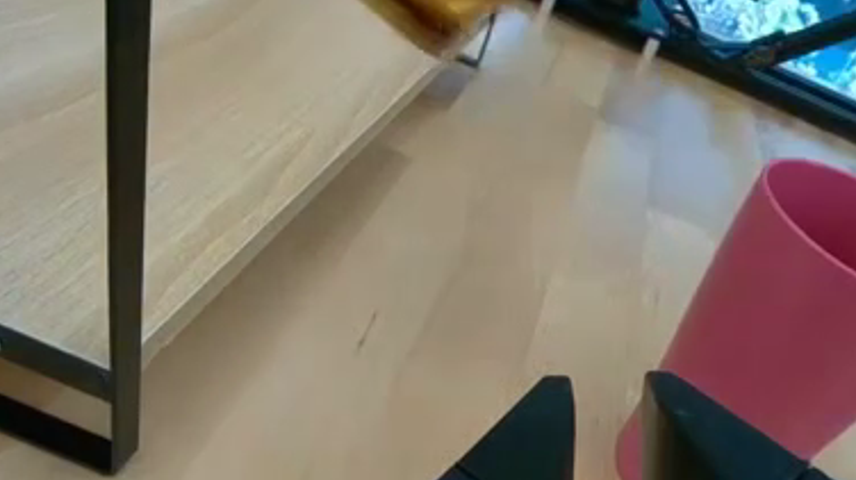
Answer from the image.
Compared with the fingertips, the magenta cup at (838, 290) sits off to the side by 7 centimeters to the right.
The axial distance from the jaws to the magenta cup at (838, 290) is 9 centimeters.
